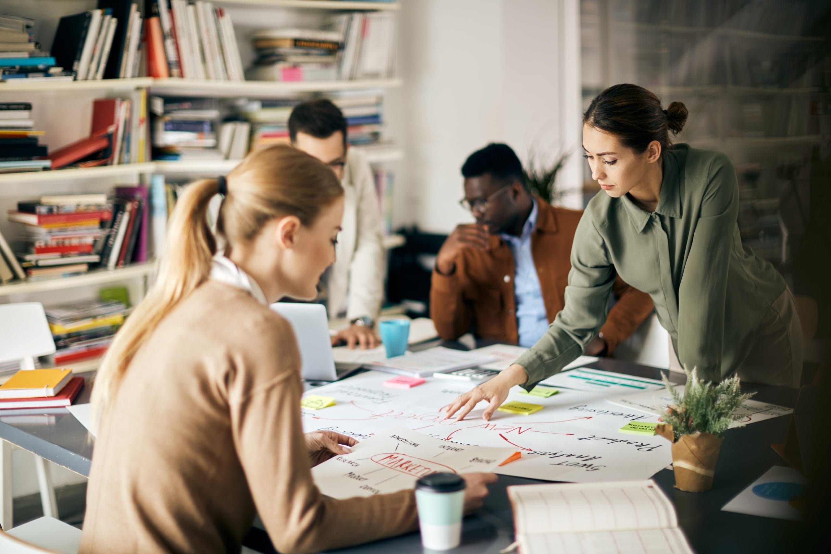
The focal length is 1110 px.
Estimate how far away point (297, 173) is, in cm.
192.9
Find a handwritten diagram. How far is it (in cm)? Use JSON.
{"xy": [539, 434], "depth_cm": 225.0}
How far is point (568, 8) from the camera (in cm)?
456.4
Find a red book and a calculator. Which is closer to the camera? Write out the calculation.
Red book: pixel (57, 218), depth ≈ 354.0 cm
Calculator: pixel (469, 374), depth ≈ 262.1 cm
Compare the depths: 262.1 < 354.0
Closer to the camera: calculator
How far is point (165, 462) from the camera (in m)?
1.85
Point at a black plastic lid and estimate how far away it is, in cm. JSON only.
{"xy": [441, 483], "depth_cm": 183.7}
